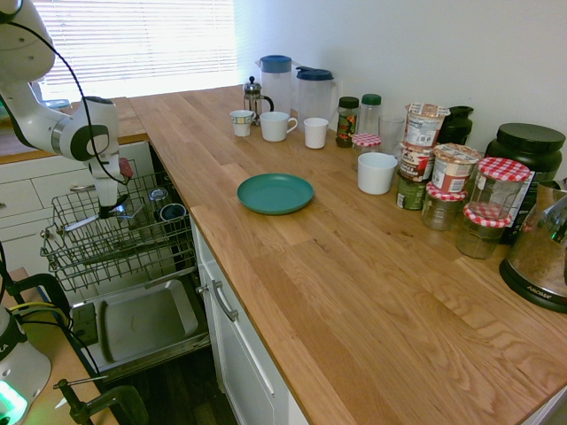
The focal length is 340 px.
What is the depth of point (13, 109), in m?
0.720
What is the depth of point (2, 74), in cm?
61.2
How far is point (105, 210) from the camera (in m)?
0.990
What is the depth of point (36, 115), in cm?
76.2
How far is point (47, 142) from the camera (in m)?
0.760
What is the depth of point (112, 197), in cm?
88.8
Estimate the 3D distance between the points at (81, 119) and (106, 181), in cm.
16.0
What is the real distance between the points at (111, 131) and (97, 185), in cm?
14.0
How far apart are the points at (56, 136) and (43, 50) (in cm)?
21.6
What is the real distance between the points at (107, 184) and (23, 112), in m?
0.227
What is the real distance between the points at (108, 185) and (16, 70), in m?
0.333
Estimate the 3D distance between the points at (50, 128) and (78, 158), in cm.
8.0
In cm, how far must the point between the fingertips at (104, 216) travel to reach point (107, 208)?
4.0
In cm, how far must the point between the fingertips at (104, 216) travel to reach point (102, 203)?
15.0
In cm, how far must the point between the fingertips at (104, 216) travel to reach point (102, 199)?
15.7
